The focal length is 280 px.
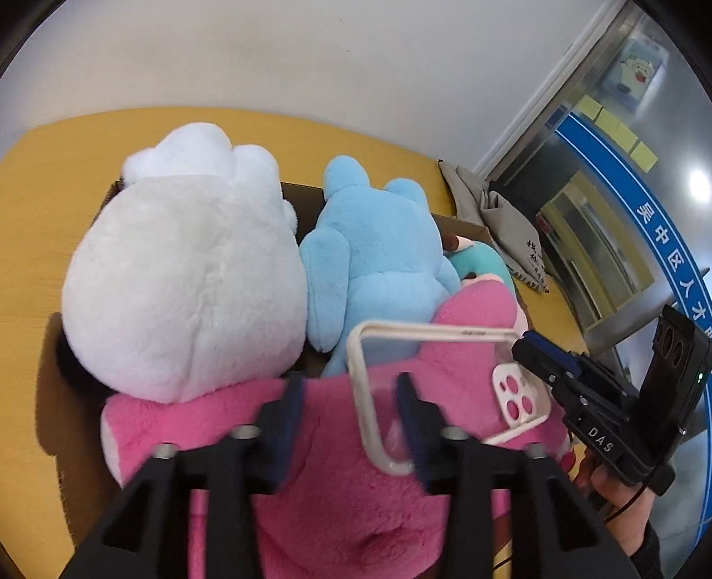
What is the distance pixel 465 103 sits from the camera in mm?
579

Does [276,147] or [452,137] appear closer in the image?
[276,147]

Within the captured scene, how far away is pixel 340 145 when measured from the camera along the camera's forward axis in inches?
19.48

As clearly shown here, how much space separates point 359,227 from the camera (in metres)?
0.187

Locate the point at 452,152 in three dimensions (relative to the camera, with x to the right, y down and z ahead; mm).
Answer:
(284, -407, 721)

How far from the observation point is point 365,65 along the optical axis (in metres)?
0.448

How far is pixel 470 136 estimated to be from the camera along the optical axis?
68.1cm

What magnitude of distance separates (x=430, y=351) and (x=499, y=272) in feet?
0.587

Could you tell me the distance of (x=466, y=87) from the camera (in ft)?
1.749

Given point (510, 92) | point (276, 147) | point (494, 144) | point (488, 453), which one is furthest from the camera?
point (494, 144)

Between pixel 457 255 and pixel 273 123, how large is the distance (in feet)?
1.361

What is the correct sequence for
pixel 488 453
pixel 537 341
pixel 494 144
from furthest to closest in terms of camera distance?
pixel 494 144 → pixel 537 341 → pixel 488 453

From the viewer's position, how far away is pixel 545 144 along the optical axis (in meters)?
0.678

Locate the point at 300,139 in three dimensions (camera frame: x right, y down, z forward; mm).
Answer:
(-97, -270, 445)

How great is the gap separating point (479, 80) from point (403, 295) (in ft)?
2.312

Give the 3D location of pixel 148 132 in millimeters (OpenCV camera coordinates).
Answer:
(-313, -246, 290)

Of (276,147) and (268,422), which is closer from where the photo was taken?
(268,422)

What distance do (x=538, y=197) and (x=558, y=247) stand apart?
18.1 centimetres

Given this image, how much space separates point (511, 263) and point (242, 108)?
0.637 m

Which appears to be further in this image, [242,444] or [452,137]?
[452,137]

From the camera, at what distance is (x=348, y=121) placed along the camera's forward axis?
56.2 centimetres

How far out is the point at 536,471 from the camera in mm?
53

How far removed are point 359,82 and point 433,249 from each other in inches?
19.73
